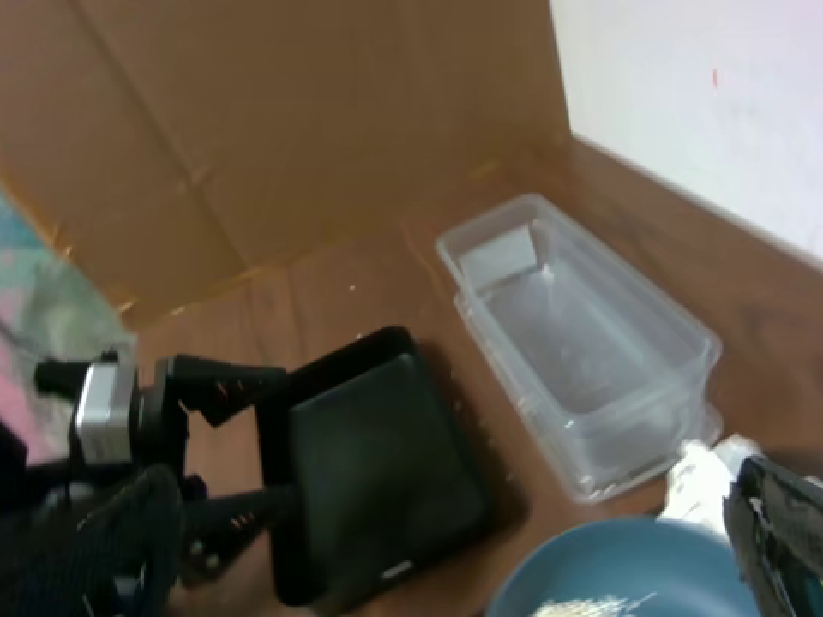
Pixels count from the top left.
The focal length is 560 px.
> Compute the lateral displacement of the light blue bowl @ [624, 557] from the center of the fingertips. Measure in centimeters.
12.2 centimeters right, roughly.
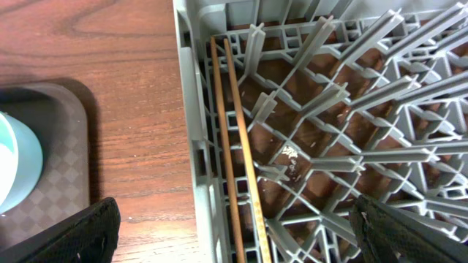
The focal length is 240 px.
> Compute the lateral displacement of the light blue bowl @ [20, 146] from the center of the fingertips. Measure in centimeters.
18.5 centimeters left, roughly.
